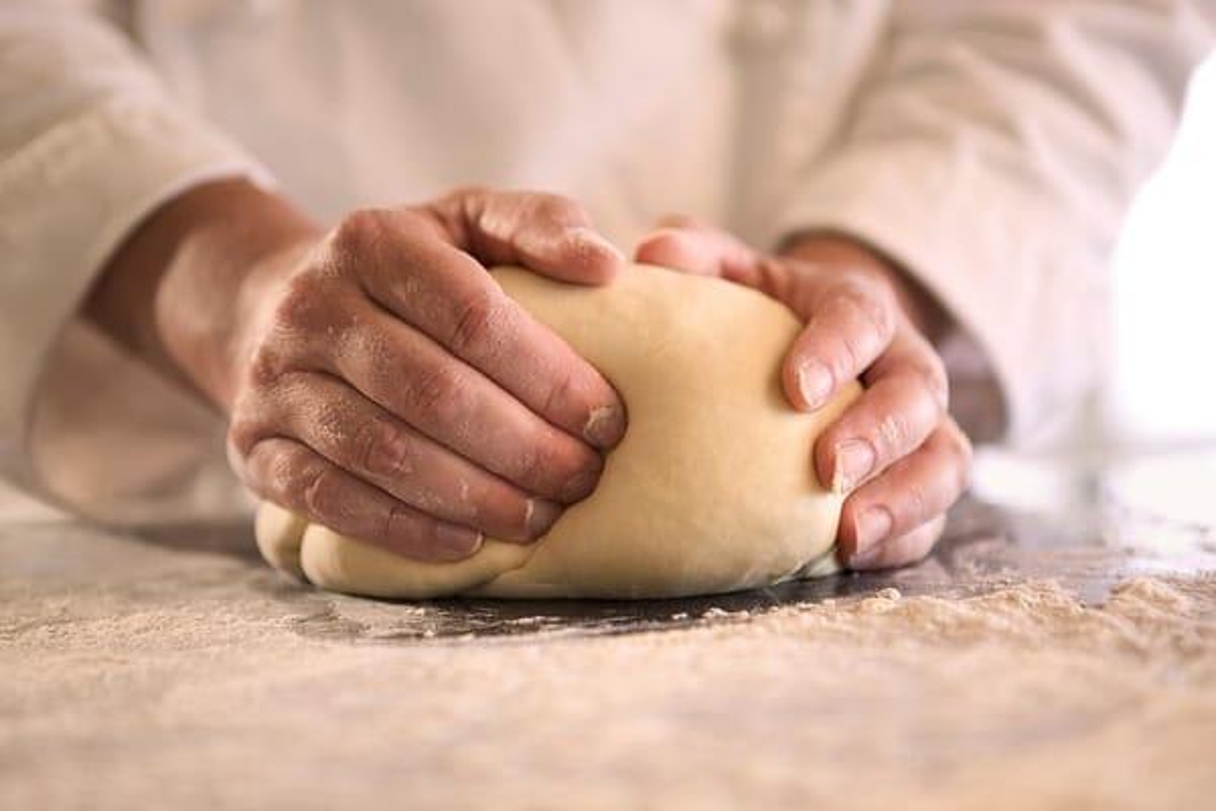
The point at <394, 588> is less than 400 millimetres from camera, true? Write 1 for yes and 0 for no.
0

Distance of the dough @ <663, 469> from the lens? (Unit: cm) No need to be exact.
70 centimetres

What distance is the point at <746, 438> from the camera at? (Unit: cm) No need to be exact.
70 centimetres

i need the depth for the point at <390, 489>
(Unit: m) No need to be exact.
0.70 metres

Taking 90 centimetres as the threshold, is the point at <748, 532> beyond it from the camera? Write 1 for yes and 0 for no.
0

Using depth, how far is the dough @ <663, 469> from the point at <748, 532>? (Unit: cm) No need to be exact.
4 centimetres

